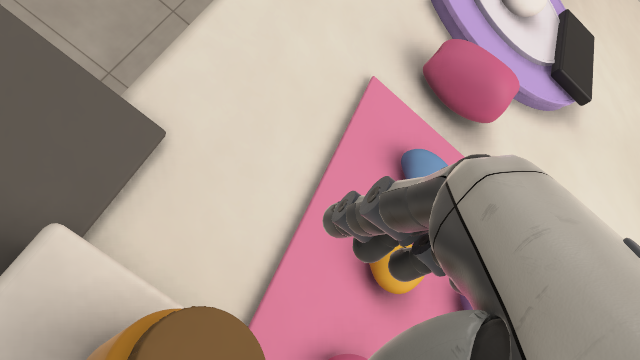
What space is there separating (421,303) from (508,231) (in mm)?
465

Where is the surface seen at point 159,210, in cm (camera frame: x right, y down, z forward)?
(-12.7, 2.4, 44.3)

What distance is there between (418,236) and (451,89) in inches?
20.36

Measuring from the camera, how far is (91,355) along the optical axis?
294mm

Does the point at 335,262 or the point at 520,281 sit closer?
the point at 520,281

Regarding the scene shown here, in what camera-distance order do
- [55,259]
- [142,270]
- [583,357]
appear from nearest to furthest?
1. [583,357]
2. [55,259]
3. [142,270]

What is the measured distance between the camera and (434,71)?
70.5cm

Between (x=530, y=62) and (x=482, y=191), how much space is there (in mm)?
836

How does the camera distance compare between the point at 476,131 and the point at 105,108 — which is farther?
the point at 476,131

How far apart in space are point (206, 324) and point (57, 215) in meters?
0.186

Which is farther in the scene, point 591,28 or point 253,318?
point 591,28

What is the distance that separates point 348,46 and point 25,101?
1.241 ft

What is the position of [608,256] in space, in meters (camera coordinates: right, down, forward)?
(0.049, 0.013, 0.095)

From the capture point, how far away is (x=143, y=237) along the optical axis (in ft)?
1.400

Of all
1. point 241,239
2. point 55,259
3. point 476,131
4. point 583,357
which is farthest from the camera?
point 476,131

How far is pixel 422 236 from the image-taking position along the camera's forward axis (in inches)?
8.74

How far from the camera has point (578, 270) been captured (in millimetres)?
91

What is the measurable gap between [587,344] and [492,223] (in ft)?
0.121

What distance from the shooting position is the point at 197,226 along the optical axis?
1.499 ft

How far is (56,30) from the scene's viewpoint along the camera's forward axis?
51.15 inches

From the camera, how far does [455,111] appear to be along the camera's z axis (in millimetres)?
720

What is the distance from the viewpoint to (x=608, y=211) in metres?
0.882

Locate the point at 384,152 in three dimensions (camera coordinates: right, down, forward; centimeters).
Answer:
(7.1, -3.0, 61.5)
